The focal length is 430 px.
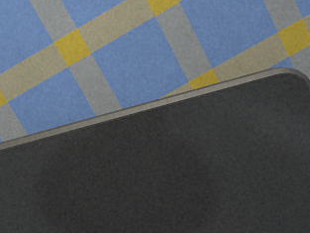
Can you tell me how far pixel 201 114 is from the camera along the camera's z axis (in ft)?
0.453

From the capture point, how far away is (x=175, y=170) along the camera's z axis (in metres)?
0.140

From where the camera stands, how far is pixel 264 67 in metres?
0.145

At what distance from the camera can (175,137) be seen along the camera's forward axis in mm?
138

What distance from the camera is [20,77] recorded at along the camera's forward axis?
0.141 meters

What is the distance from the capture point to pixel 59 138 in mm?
136
